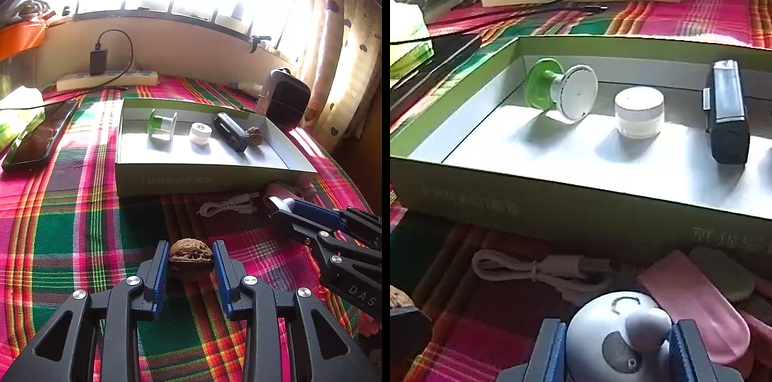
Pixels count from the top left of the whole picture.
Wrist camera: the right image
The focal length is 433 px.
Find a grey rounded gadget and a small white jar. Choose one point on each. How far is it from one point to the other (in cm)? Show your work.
Grey rounded gadget: at (617, 364), depth: about 11.4 cm
Small white jar: at (637, 110), depth: about 21.8 cm
Gap across the image: about 9.7 cm
Depth gap = 21.8 - 11.4 = 10.4 cm
Distance = sqrt(gap across the image^2 + depth gap^2) = sqrt(9.7^2 + 10.4^2) = 14.2 cm
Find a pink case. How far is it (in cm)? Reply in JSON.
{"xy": [708, 314], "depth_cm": 12.7}
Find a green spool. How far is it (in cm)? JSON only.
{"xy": [562, 89], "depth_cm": 22.7}
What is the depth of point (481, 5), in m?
0.49
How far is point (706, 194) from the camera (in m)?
0.20
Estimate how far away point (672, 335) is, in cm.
11.3
